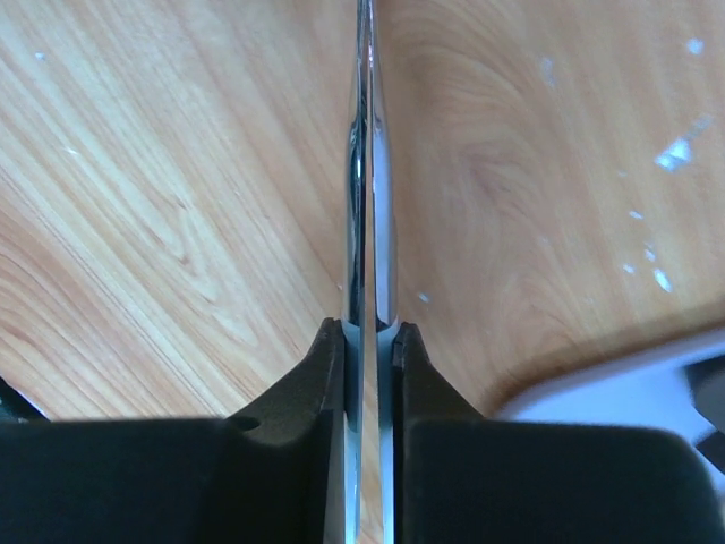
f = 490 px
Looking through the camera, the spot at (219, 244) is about 15.1 cm away.
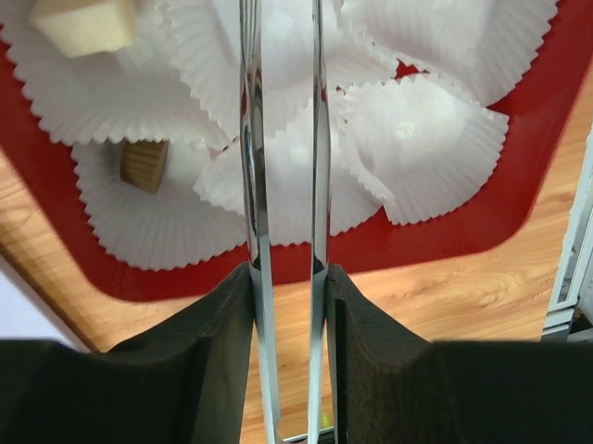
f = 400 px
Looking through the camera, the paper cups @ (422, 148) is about 19.8 cm away.
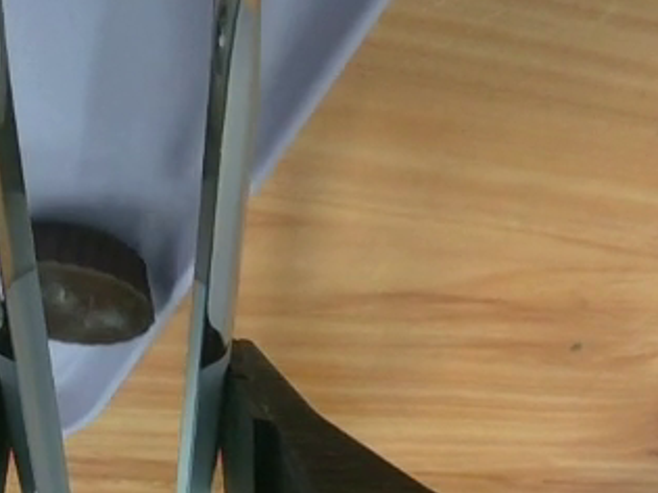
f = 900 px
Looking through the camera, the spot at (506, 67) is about 17.5 cm away.
